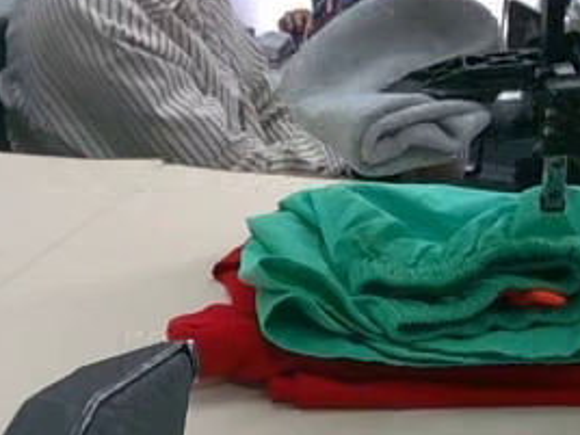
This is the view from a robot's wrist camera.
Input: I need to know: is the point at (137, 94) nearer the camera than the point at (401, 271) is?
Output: no
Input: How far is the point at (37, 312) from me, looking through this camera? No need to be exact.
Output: The camera is 49 centimetres from the point at (37, 312).
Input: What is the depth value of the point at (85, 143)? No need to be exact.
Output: Looks like 100 centimetres.
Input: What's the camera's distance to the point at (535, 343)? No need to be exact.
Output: Depth: 39 centimetres.
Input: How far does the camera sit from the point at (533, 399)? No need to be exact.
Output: About 39 centimetres.
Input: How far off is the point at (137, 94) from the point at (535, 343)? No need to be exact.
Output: The distance is about 67 centimetres.
